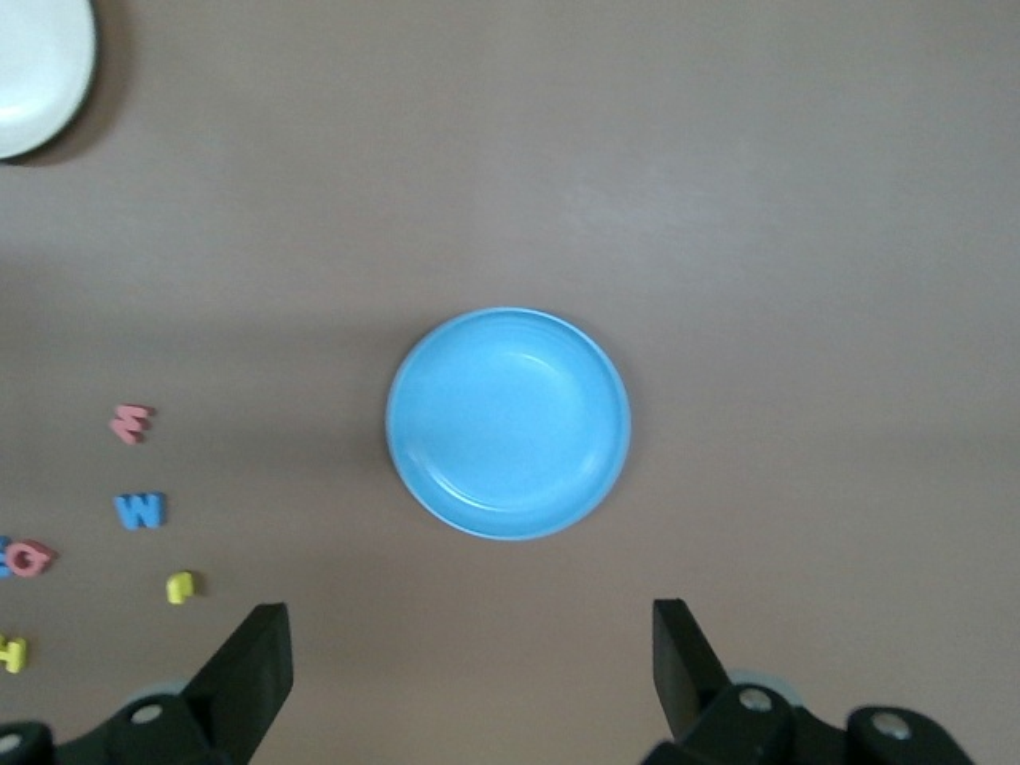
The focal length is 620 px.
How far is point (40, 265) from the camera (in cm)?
51.7
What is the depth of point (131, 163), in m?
0.50
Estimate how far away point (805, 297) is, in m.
0.51
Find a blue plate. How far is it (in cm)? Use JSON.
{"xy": [507, 413], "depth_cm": 52.5}
